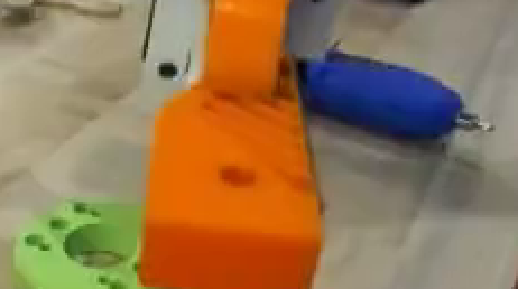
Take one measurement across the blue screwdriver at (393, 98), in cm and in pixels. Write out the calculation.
Real size ≈ 4.8 cm
Edges: (385, 135), (402, 66)
Size in pixels = √((402 - 385)² + (135 - 66)²) = 71 px
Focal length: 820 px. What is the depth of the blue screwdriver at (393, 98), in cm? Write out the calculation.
Distance = focal length × real size / size in pixels = 820 × 4.8 / 71 = 55.4 cm
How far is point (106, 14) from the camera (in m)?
0.721
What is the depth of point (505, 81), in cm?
64.5
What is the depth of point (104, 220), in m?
0.441
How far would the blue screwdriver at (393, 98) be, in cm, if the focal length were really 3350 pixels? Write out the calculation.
Distance = focal length × real size / size in pixels = 3350 × 4.8 / 71 = 226.5 cm
